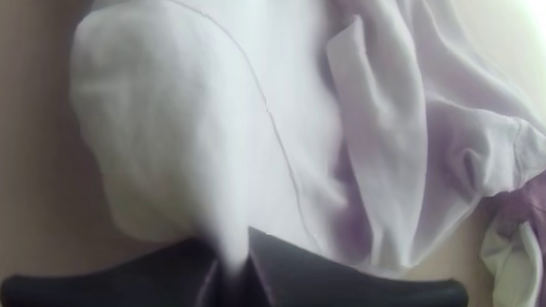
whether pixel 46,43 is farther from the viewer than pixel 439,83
No.

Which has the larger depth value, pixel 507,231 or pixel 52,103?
pixel 507,231

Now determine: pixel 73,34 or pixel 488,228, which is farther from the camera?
pixel 488,228

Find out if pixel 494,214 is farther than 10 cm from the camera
Yes.

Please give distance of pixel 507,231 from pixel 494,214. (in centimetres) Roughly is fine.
2

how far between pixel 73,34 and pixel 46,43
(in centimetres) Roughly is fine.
2

